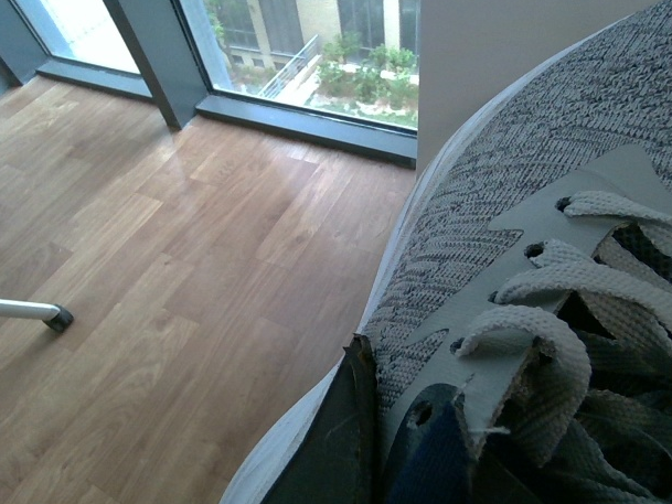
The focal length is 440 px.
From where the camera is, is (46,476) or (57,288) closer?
(46,476)

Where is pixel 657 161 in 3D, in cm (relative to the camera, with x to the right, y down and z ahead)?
(7.1, -2.0, 9.7)

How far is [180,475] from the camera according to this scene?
741 millimetres

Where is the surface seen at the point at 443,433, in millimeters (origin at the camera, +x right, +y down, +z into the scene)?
(16, 27, 65)

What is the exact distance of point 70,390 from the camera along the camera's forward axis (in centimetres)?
87.2

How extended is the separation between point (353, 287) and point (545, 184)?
831 millimetres

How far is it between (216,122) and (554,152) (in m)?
1.41

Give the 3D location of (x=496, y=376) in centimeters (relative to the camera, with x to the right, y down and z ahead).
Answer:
(2.6, 2.0, 7.0)

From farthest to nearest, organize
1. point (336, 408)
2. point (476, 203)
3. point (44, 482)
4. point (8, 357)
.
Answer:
point (8, 357) → point (44, 482) → point (476, 203) → point (336, 408)

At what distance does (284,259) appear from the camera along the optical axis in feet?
3.29

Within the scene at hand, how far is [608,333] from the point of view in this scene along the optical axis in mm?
87

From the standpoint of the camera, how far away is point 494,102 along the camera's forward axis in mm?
146

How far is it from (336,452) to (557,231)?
2.44 inches

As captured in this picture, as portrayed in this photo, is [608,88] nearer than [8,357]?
Yes

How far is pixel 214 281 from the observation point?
0.99 metres

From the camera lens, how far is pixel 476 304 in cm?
8.6

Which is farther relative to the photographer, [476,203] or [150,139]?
[150,139]

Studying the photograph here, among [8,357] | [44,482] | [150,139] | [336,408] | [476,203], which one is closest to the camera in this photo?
[336,408]

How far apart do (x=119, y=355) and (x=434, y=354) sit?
0.97 m

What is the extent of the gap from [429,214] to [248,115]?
133.3 cm

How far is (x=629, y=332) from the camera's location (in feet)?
0.27

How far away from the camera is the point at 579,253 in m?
0.08

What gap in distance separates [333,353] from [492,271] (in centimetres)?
77.6
